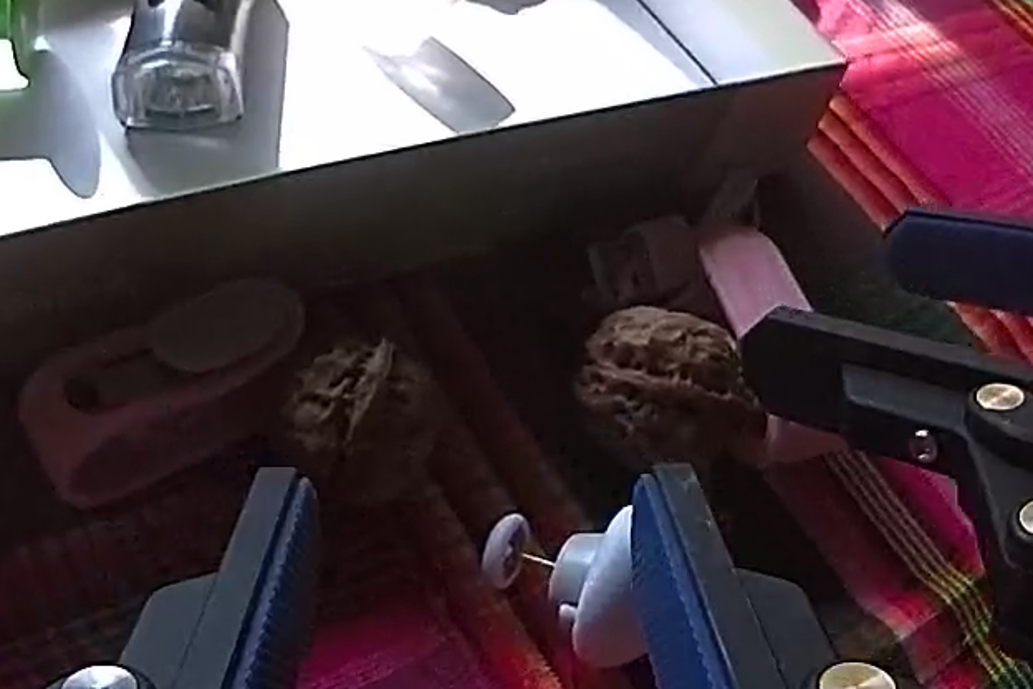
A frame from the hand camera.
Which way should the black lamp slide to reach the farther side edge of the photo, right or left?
Right.

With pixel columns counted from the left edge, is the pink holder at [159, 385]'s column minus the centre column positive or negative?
Negative.

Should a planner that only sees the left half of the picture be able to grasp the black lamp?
Yes.

